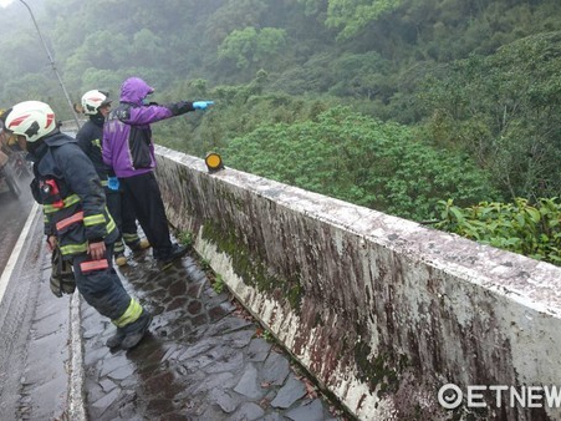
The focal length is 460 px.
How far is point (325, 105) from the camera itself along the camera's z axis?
2324 cm

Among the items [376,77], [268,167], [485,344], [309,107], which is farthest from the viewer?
[376,77]

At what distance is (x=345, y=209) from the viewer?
2607 millimetres

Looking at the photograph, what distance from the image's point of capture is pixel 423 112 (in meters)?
36.1

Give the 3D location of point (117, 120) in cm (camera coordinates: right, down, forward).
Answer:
(-164, -91, 470)

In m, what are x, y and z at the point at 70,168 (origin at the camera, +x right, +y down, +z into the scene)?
(-1.55, -0.31, 3.45)

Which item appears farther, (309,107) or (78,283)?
(309,107)

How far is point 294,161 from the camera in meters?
12.3

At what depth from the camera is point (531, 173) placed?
15.3 metres

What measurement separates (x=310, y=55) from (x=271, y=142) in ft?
162

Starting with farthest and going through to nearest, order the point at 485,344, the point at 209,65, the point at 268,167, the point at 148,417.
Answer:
the point at 209,65
the point at 268,167
the point at 148,417
the point at 485,344

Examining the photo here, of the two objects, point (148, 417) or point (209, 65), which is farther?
point (209, 65)

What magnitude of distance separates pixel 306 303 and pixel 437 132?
49.6 ft

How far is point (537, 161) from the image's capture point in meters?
16.0

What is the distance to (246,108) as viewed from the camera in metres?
30.5

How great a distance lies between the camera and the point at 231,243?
4273mm

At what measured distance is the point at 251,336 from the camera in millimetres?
3490

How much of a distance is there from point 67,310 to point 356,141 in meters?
9.49

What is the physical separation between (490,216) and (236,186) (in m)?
1.93

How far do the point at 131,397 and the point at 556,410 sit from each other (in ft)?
8.76

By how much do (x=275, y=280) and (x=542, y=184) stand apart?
1517 centimetres

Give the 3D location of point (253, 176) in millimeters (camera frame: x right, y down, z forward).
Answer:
(-230, -288, 3911)

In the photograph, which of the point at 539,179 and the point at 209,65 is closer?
the point at 539,179
